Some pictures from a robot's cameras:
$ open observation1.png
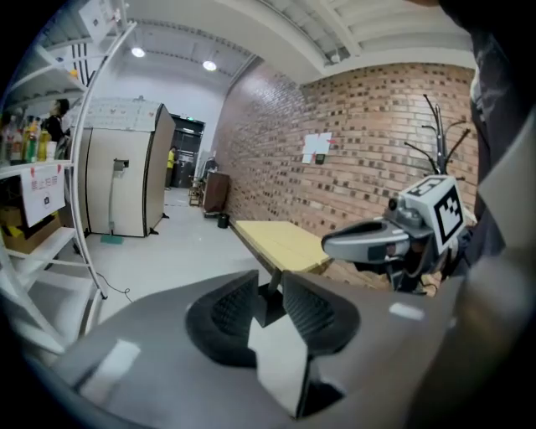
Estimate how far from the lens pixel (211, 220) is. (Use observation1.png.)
2.71 m.
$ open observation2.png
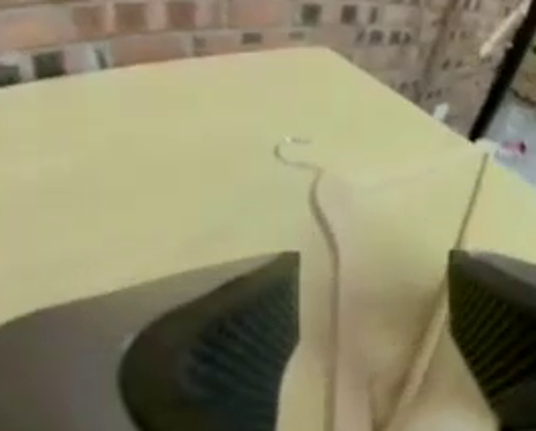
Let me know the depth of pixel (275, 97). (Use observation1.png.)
1.66 m.
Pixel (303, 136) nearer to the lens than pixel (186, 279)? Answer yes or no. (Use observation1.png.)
No.
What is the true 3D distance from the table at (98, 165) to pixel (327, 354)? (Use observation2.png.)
0.27 m.
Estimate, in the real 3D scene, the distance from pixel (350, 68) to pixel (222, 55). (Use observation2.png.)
0.24 m.
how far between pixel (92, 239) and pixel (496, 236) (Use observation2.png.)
0.37 m.
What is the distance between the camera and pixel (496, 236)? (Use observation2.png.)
0.27 m.
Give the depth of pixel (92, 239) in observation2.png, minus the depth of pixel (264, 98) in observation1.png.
-1.63 m.
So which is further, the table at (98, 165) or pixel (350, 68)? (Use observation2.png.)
Pixel (350, 68).
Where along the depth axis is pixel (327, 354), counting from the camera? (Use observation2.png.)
0.21 m.
